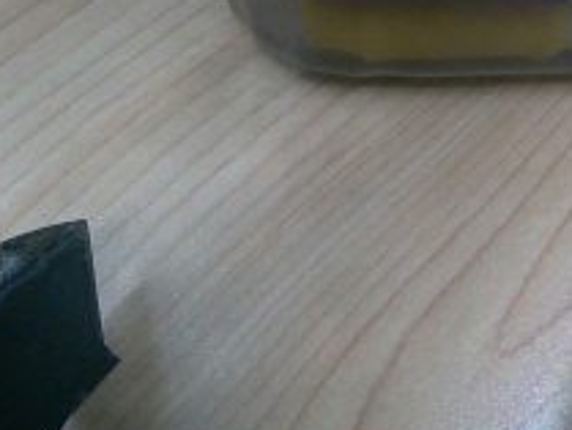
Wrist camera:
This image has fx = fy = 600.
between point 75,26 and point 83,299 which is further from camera point 75,26
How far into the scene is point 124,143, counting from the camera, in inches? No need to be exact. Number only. 5
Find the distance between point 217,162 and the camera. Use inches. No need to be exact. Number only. 4
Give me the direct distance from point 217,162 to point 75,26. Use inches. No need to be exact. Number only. 2
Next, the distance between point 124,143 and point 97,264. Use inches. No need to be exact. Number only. 1
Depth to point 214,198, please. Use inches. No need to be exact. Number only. 4
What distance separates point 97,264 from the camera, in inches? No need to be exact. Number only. 4
